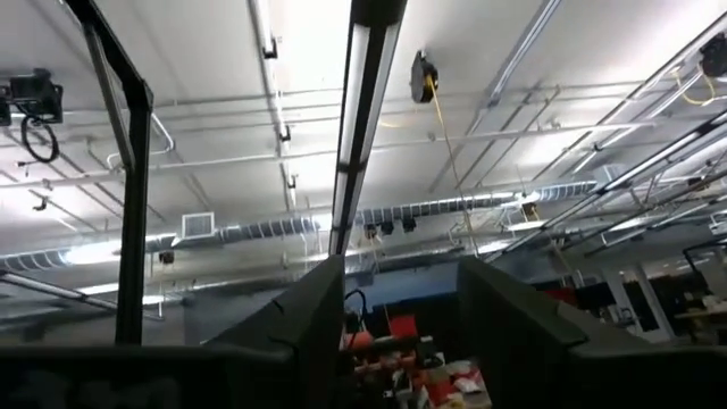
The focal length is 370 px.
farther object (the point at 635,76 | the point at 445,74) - the point at 635,76
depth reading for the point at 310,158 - 3.2 m
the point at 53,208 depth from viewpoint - 3.2 m
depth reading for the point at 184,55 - 2.1 m
